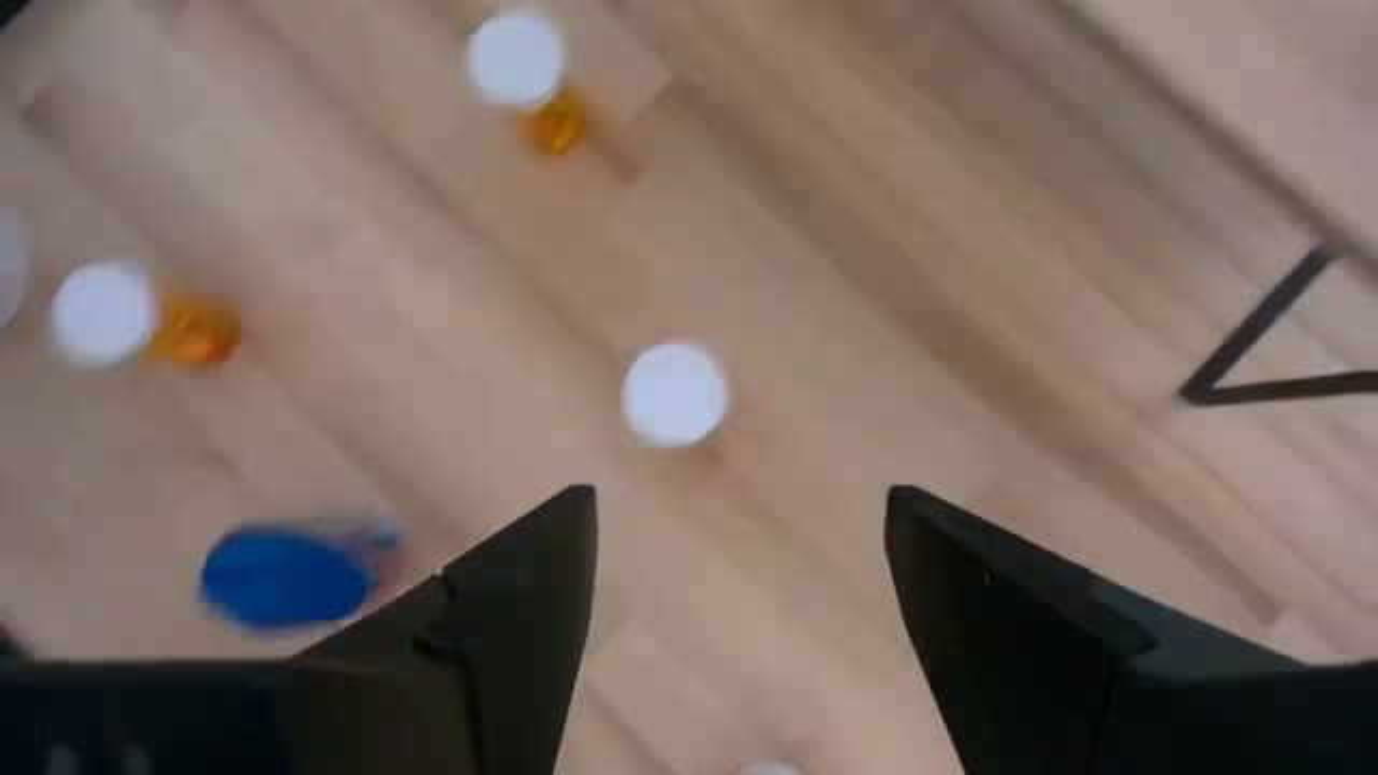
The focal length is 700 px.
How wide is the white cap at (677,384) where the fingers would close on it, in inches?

Around 1.8 in, I'd say.

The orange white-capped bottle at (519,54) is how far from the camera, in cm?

31.7 cm, roughly.

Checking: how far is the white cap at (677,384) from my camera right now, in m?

Estimated at 0.302 m.

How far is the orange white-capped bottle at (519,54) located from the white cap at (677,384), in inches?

Estimated: 6.6 in.

